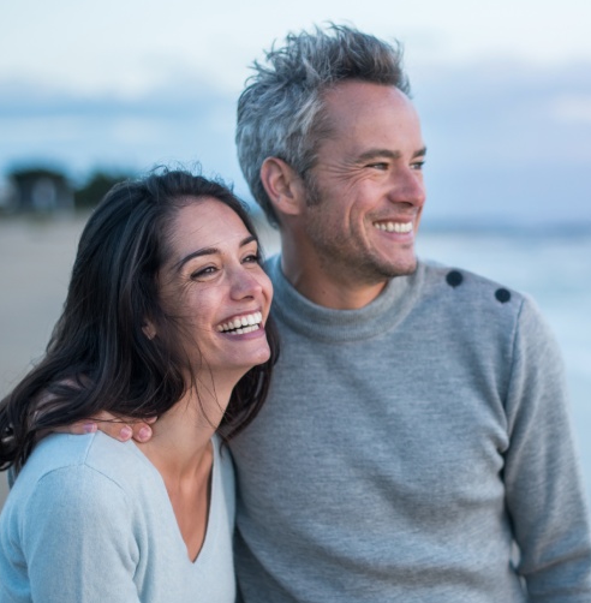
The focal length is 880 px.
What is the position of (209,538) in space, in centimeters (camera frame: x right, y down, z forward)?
(-21, 59, 220)

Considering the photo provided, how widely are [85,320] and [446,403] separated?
96 centimetres

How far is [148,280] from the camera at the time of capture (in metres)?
2.11

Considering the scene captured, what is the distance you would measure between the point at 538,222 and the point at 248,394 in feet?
98.5

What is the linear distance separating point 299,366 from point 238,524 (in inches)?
18.9

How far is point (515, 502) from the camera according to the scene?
2.43 m

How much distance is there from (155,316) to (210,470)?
498 millimetres

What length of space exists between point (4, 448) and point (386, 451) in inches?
37.8

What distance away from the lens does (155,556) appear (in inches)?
77.1

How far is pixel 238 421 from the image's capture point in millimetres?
2393

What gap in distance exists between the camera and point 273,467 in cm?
239

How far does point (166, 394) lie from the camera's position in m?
2.10

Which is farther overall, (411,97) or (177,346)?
(411,97)

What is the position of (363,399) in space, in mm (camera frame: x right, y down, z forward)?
(183, 264, 2380)

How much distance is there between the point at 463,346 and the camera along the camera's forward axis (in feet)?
7.80

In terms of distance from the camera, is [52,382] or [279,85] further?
[279,85]

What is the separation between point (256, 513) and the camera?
2423 mm

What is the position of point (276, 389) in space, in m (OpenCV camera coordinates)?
(-0.05, 0.24, 2.44)

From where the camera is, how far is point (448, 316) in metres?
2.43

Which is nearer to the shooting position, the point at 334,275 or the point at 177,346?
the point at 177,346

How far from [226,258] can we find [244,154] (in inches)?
29.1
